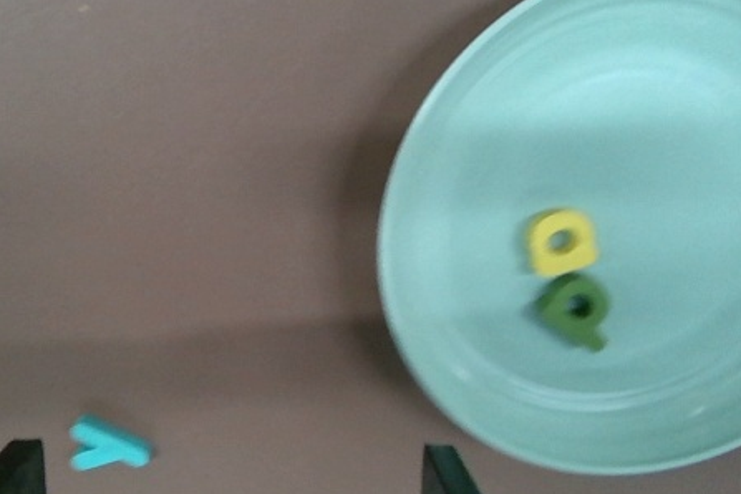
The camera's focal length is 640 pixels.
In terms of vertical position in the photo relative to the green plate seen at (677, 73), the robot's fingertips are further down.
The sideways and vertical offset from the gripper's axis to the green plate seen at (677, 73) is 16 centimetres right and 11 centimetres up.
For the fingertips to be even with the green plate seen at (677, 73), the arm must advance 8 centimetres.
